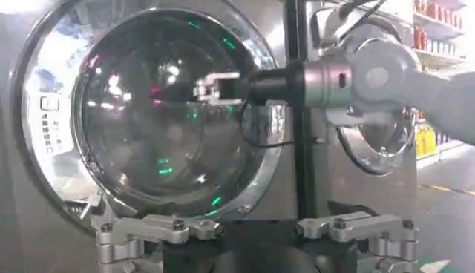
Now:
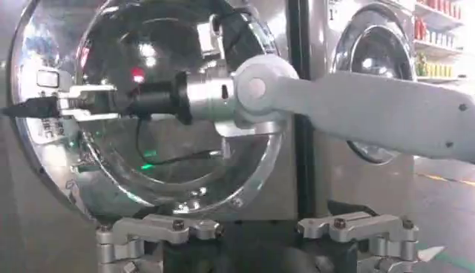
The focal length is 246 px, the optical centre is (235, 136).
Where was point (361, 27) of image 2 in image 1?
[360, 40]
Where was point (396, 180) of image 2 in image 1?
[399, 192]
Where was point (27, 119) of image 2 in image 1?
[31, 135]
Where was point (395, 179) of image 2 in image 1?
[397, 191]
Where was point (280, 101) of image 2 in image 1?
moved
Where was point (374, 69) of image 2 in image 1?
hidden
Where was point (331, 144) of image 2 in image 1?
[331, 156]
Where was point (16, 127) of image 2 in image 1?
[20, 143]
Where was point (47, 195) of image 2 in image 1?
[48, 209]
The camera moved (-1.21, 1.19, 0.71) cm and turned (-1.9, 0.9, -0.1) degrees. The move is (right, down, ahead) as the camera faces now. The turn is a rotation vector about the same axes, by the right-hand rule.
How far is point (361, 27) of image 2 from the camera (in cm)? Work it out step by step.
Same point in image 1: (360, 40)
Lens distortion: small
Corrected for the turn = (360, 40) rotated by (1.9, -0.9, 0.1) degrees = (357, 31)
Parallax in x = 357 - 361 = -4 px, too small to triangulate
Depth ≈ 78.7 cm
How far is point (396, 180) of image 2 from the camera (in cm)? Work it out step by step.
Same point in image 1: (399, 192)
Lens distortion: small
Corrected for the turn = (399, 192) rotated by (1.9, -0.9, 0.1) degrees = (392, 183)
Parallax in x = 392 - 396 = -4 px, too small to triangulate
Depth ≈ 96.0 cm
